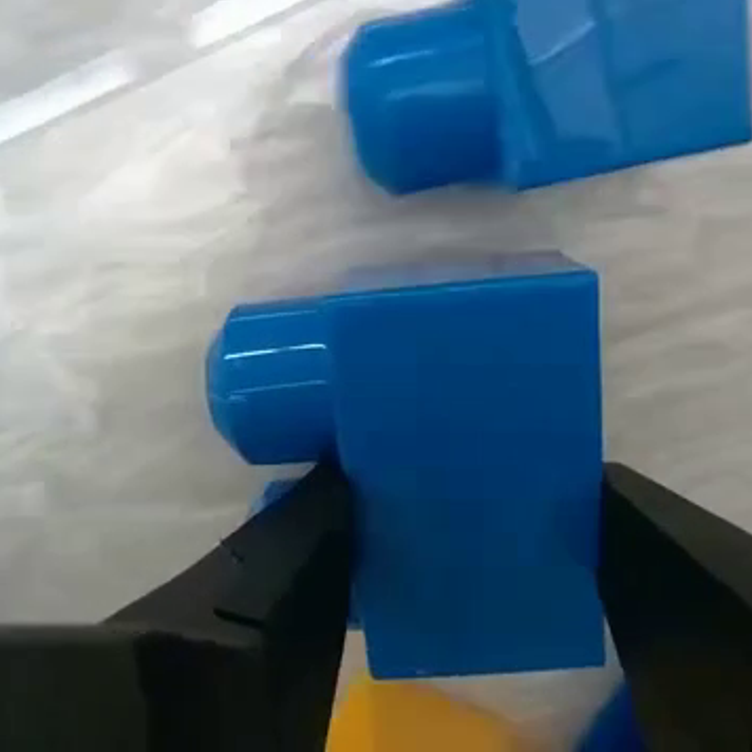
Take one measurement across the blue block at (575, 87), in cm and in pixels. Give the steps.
Physical span ≈ 5.9 cm
Edge pixels: (345, 96), (751, 81)
Span in the image = √((751 - 345)² + (96 - 81)²) = 406 px
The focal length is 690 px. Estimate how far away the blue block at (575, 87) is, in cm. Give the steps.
Distance = focal length · physical span / span in the image = 690 · 5.9 / 406 = 10.0 cm
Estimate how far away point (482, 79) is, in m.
0.098
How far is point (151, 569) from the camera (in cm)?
14.8
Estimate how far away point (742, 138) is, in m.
0.100
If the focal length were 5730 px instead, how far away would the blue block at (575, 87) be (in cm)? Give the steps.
Distance = focal length · physical span / span in the image = 5730 · 5.9 / 406 = 83.3 cm
